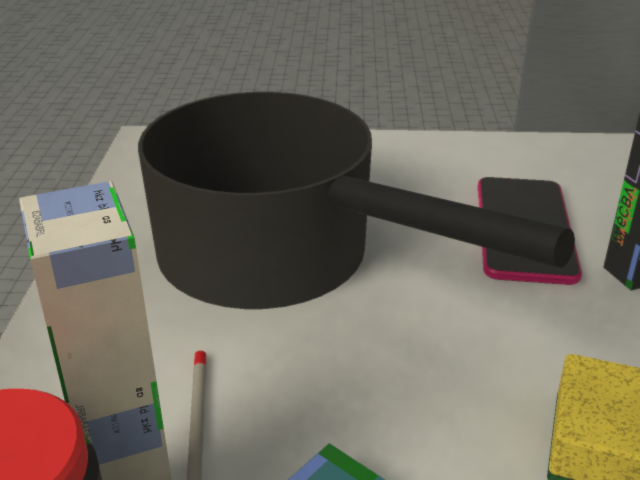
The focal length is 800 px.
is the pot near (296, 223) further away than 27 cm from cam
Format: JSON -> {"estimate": true}
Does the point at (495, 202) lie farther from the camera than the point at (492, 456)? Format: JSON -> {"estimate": true}
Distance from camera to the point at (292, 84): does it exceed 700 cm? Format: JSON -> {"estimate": false}
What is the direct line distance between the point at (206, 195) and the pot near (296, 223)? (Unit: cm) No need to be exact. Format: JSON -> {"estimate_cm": 6}
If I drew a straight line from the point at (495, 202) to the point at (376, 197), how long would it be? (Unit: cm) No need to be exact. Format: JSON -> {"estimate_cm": 21}
